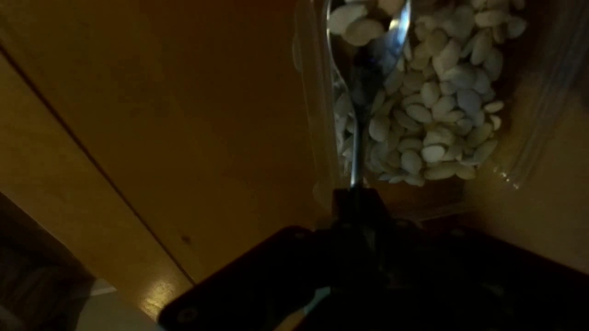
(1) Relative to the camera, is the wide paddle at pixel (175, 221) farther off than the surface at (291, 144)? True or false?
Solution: not in the image
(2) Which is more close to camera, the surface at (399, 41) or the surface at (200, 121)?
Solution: the surface at (399, 41)
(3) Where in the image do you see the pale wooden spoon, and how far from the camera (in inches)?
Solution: no pale wooden spoon visible
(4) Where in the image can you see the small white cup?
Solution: no small white cup visible
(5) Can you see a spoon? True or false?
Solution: true
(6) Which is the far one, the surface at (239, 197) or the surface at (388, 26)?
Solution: the surface at (239, 197)
